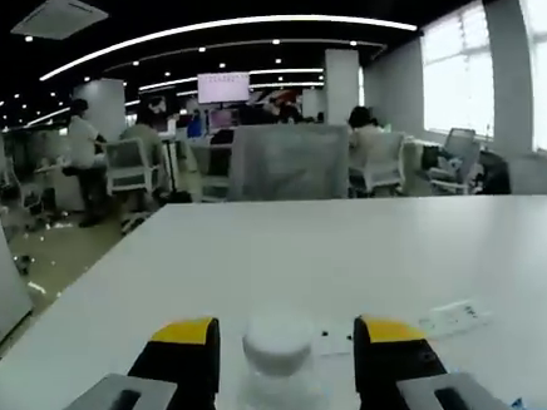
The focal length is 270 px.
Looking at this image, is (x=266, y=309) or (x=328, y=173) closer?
(x=266, y=309)

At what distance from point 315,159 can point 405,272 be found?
60.3 cm

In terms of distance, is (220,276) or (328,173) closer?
(220,276)

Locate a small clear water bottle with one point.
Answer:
[279, 384]

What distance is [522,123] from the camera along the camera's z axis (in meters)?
1.552

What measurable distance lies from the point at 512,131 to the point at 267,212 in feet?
8.494

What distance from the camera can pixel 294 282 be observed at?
16.62 inches

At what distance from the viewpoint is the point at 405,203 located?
67.4 cm

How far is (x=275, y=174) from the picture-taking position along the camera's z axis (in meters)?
0.969

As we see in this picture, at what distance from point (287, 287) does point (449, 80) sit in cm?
371.6

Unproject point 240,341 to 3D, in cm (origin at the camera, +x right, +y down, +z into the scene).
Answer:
(-4.7, 17.8, 31.5)

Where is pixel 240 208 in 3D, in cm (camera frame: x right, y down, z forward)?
(-9.7, 1.1, 77.5)

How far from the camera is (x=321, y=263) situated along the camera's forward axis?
0.466 metres

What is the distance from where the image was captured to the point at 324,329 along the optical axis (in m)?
0.318

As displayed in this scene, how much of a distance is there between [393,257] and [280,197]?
0.574 meters

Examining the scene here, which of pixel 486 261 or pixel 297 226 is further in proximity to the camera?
pixel 297 226

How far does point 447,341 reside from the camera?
246 millimetres

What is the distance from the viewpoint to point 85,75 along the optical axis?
3688mm
